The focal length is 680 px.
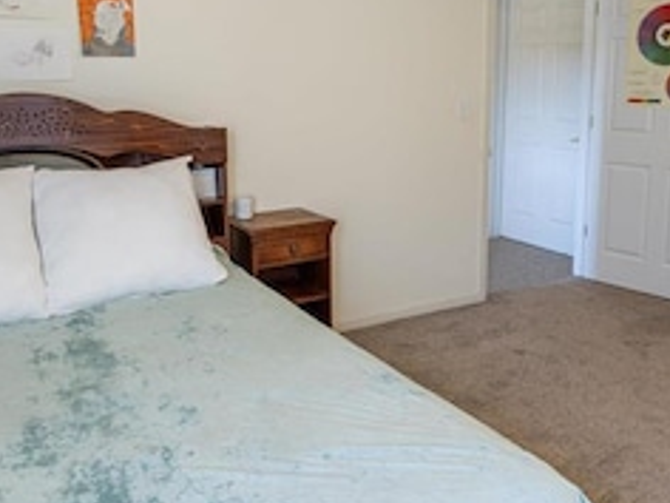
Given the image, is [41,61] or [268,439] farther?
[41,61]

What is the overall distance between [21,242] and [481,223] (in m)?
2.58

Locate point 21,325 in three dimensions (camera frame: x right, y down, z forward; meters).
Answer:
(-0.88, 0.19, 1.96)

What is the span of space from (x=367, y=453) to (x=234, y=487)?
0.83 feet

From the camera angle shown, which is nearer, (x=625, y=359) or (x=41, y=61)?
(x=41, y=61)

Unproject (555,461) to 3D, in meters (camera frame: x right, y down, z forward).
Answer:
(0.76, 0.70, 2.43)

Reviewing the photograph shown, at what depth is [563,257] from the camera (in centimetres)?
504

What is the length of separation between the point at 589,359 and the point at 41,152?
254 cm

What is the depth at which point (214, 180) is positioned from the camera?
2979 mm

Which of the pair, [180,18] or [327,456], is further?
[180,18]

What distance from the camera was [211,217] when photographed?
9.74 feet

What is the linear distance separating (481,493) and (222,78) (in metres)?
2.25

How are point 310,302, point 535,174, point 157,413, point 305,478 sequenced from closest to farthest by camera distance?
1. point 305,478
2. point 157,413
3. point 310,302
4. point 535,174

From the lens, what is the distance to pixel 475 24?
11.7 feet

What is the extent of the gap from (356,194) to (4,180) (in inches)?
69.9

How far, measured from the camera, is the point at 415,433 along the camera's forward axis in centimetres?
138

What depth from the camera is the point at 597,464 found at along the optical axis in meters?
2.41

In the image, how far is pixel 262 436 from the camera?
139 cm

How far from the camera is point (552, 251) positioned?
5.18 metres

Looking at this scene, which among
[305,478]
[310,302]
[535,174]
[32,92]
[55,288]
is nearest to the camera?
[305,478]

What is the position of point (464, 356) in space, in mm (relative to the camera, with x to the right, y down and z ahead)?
(608, 466, 3264)

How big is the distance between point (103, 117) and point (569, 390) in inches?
86.8

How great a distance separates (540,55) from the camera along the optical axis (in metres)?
5.02
